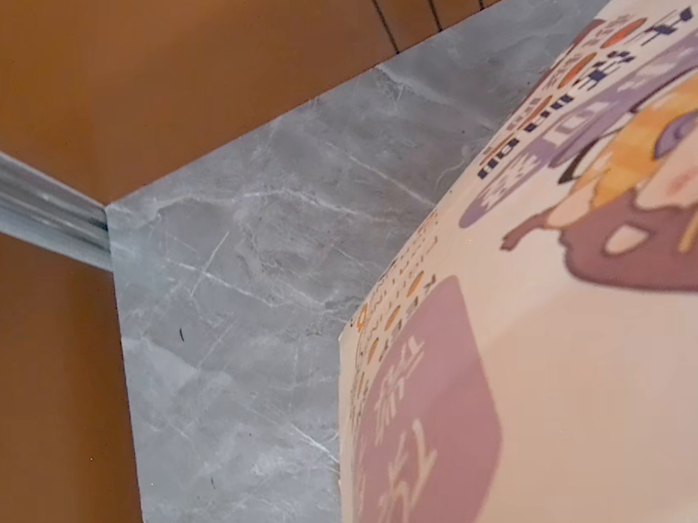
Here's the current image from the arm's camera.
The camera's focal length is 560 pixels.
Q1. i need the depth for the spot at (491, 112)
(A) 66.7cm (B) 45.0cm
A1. B

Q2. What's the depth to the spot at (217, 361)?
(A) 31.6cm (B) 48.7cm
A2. B

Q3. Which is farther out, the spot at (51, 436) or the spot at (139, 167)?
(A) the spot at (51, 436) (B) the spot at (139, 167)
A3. B

